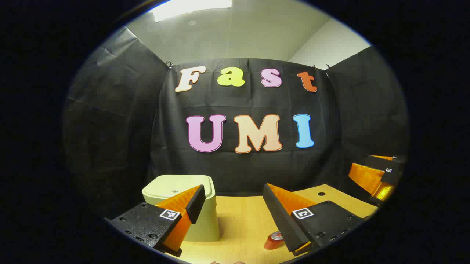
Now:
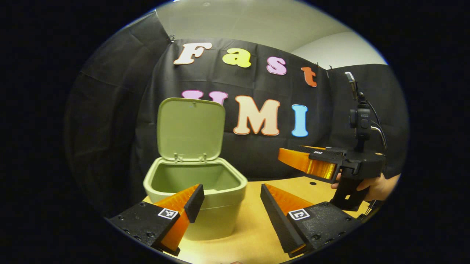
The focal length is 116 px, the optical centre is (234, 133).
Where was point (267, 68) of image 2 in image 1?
[262, 83]
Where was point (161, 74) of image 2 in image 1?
[166, 102]
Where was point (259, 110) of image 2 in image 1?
[258, 127]
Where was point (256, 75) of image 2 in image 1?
[251, 92]
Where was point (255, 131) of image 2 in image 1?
[257, 148]
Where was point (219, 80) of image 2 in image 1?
[217, 103]
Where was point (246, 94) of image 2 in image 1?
[244, 113]
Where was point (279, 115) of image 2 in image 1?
[280, 129]
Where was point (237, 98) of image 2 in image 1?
[235, 119]
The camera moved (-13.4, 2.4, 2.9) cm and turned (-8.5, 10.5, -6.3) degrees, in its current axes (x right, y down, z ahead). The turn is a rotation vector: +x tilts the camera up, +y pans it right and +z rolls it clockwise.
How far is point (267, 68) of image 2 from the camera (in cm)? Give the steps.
Match in image 1: (262, 83)
Lens distortion: too large to triangulate
Depth ~ 75.0 cm
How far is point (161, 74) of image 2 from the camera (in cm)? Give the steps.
Match in image 1: (166, 102)
Lens distortion: too large to triangulate
Depth ~ 61.7 cm
